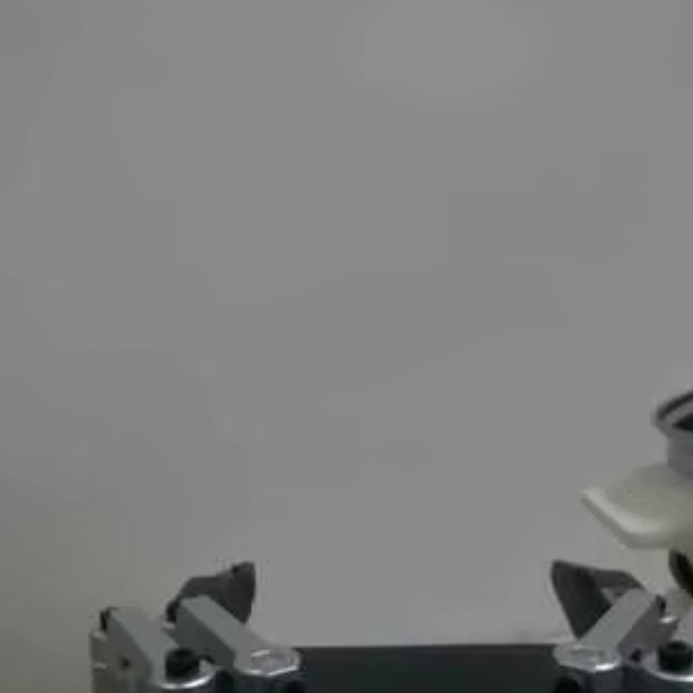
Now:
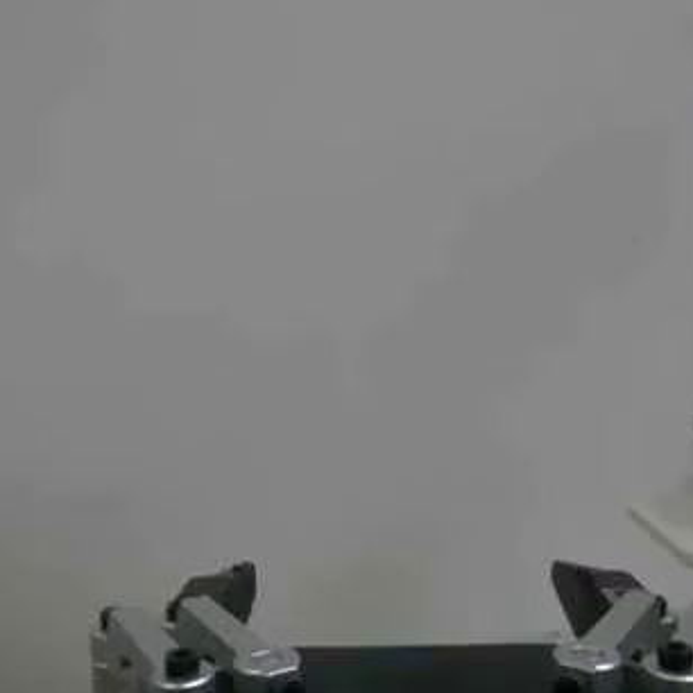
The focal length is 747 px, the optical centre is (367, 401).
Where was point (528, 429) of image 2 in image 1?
[502, 428]
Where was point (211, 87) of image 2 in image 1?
[199, 78]
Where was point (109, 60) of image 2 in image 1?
[99, 47]
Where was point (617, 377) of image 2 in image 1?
[590, 379]
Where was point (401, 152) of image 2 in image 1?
[385, 150]
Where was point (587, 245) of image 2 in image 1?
[565, 248]
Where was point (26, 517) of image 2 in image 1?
out of view
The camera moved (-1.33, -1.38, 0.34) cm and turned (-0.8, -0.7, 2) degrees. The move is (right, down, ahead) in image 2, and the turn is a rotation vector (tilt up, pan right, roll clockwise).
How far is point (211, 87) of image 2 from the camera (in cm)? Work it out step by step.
Match in image 1: (199, 78)
Lens distortion: small
Corrected for the turn = (199, 78) rotated by (0.8, 0.7, -2) degrees = (196, 72)
Shift in x = 196 - 211 = -15 px
Pixels from centre = 196 - 367 = -171 px
Depth = (focal length * move right - pixels from centre * move ahead) / shift = (747 * (-1.33) - (-171) * 0.34) / (-15) = (-993.51 - (-58.14)) / (-15) = -935.37 / (-15) = 62.4 cm
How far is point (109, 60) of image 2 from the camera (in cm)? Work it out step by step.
Match in image 1: (99, 47)
Lens distortion: small
Corrected for the turn = (99, 47) rotated by (0.8, 0.7, -2) degrees = (95, 45)
Shift in y = 45 - 60 = -15 px
Pixels from centre = 45 - 401 = -356 px
Depth = (focal length * move down - pixels from centre * move ahead) / shift = (747 * (-1.38) - (-356) * 0.34) / (-15) = (-1030.86 - (-121.04)) / (-15) = -909.82 / (-15) = 60.7 cm
